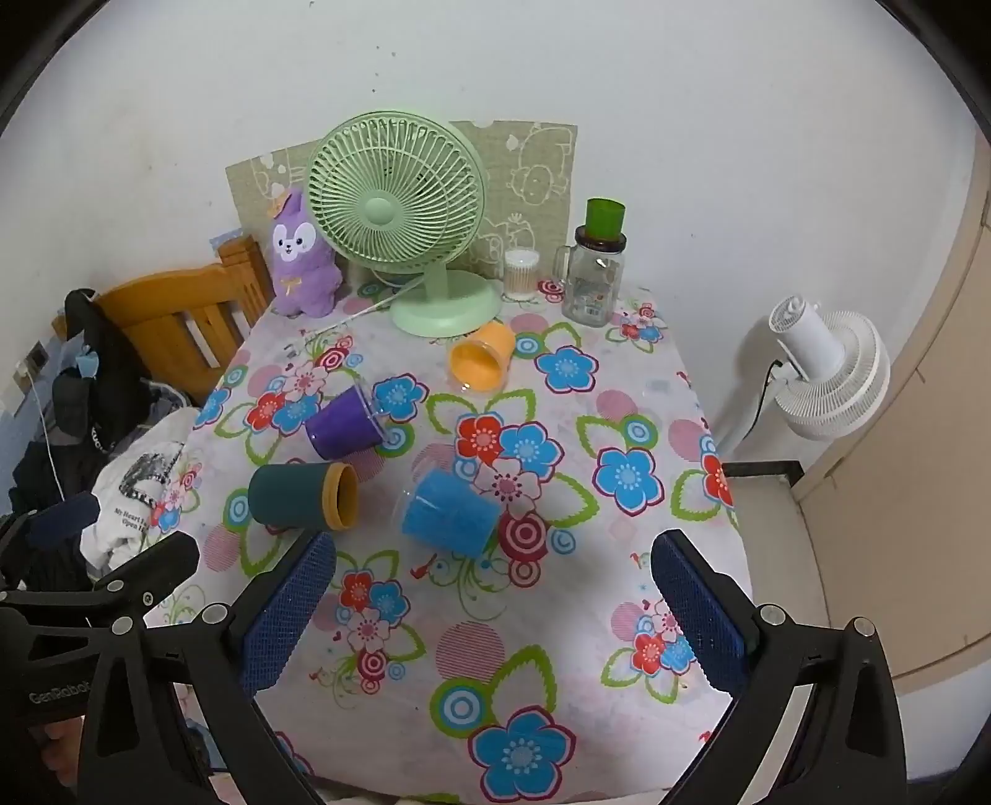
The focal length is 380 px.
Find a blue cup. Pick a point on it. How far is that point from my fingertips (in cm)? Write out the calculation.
Where the fingertips would meet: at (496, 528), depth: about 12.9 cm
Blue cup: at (441, 513), depth: about 30.4 cm
Ahead = object depth - fingertip depth = 30.4 - 12.9 = 17.5 cm
Right of the fingertips: about -4.3 cm
Down from the fingertips: about 3.7 cm
Distance = sqrt(ahead^2 + right^2 + down^2) = sqrt(17.5^2 + (-4.3)^2 + 3.7^2) = 18.4 cm
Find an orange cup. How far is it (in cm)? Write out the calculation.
Position in the image: (476, 359)
Opposite edges: (470, 391), (490, 321)
Span in the image = sqrt((490 - 470)^2 + (391 - 321)^2) = 73 px
True span: about 9.1 cm
Distance from the camera = focal length * true span / span in the image = 380 * 9.1 / 73 = 47.4 cm
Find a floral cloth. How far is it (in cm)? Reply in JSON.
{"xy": [531, 669], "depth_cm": 27.2}
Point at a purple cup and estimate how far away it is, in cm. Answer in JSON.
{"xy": [345, 426], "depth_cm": 37.2}
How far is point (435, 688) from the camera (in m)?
0.261
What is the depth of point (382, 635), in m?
0.289
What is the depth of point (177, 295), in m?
0.586
